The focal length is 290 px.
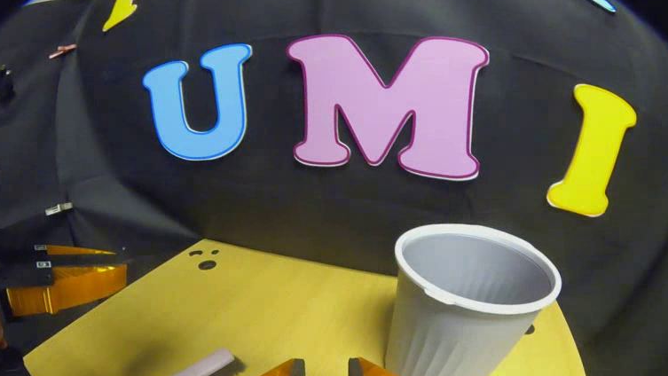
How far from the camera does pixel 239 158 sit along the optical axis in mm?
654

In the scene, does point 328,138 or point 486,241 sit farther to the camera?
point 328,138

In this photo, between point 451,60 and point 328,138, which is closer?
point 451,60

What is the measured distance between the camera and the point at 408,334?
300 mm

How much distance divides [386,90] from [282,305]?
529mm

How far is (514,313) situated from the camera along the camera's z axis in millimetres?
205

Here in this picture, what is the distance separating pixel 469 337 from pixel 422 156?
0.388 meters

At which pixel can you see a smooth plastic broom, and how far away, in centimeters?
(203,369), 29.2 centimeters

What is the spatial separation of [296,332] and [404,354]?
22.7 cm

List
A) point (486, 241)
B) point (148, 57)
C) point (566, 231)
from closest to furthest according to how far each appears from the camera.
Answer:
1. point (486, 241)
2. point (566, 231)
3. point (148, 57)

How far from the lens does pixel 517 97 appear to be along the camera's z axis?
0.418 m

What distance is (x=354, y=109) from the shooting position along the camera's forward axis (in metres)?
0.527

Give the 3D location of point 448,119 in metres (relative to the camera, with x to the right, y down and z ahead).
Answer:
(0.207, -0.151, 0.482)

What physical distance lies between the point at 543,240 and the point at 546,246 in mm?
24

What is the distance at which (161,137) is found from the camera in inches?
26.47

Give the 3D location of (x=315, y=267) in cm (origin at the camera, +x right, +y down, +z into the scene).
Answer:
(-4.8, 23.4, 71.2)

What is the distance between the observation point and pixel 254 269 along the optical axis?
703 millimetres

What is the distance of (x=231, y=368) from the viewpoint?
1.152 feet
